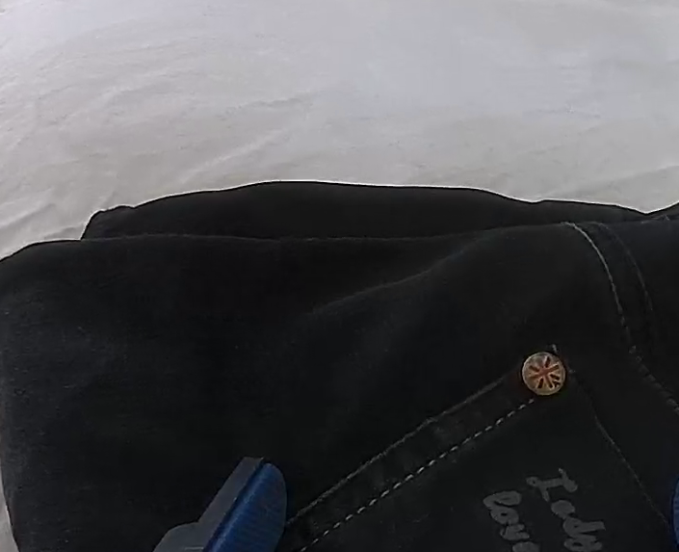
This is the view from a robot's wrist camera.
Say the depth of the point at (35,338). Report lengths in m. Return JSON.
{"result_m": 0.136}
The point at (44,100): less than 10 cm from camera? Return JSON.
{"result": false}
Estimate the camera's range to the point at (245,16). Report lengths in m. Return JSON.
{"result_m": 0.276}
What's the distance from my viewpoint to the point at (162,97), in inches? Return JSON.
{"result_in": 8.9}
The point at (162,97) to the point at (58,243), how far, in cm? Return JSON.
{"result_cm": 9.5}
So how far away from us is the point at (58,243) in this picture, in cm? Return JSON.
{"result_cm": 15.3}
